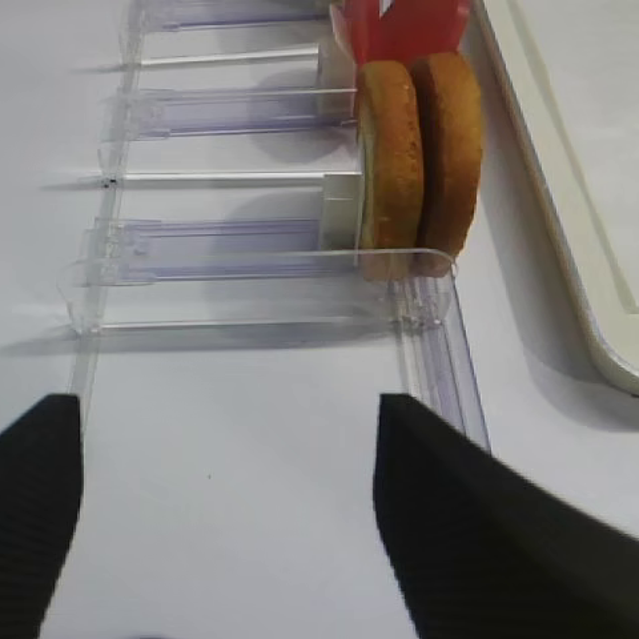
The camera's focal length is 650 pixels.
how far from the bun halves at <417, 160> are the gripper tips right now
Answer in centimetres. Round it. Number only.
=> 18
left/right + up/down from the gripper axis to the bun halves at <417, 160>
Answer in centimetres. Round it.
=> right: 8, up: 2
